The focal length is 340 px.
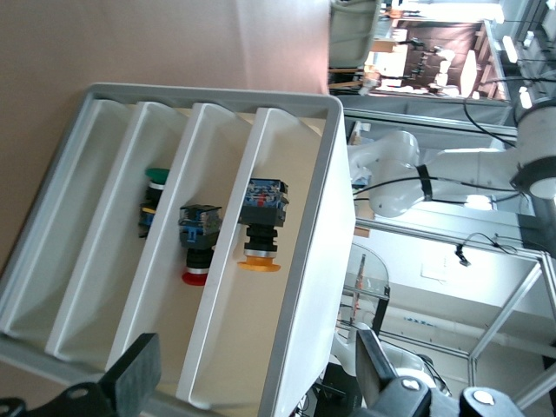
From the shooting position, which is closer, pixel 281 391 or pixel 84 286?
pixel 281 391

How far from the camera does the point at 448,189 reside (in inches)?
30.78

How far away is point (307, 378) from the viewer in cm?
33.0

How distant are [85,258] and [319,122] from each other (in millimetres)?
246

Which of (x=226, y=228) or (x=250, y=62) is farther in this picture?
(x=250, y=62)

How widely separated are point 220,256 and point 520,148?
64.4cm

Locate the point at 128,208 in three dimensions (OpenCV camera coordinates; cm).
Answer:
(-15.7, -0.3, 34.5)

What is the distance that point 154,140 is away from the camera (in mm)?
361

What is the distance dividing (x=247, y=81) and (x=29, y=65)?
19.02 inches

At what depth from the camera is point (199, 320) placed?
0.258 m

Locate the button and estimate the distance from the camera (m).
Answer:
[261, 228], 0.290 m

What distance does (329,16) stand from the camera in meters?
1.312

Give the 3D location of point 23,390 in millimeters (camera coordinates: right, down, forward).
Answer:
(-284, 197, 371)

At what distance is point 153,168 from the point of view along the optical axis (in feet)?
1.202

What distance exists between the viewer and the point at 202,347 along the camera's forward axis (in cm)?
25.5

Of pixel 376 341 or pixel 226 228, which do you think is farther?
pixel 226 228

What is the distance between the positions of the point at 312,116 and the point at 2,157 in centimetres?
28.6

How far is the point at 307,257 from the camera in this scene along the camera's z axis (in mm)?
251
